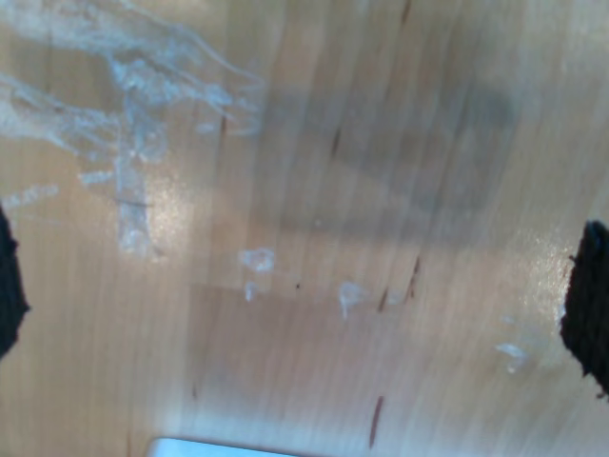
the surface at (323, 92) depth from viewpoint: 3.8 inches.
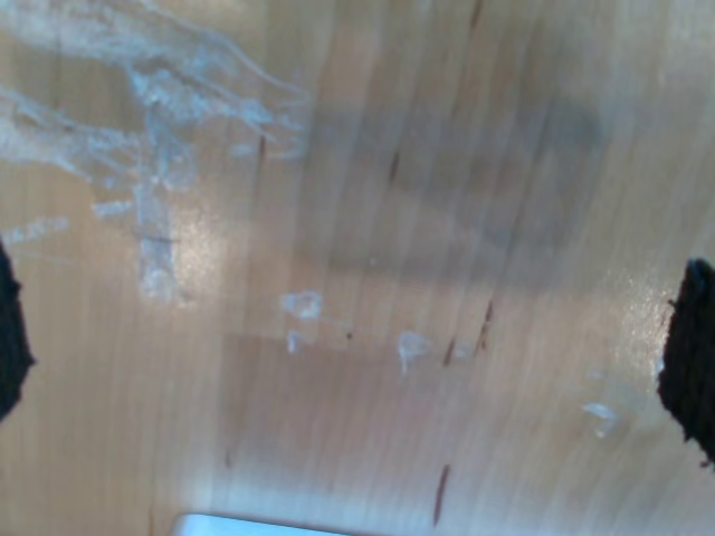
the surface at (124, 200) depth from viewpoint: 4.2 inches.
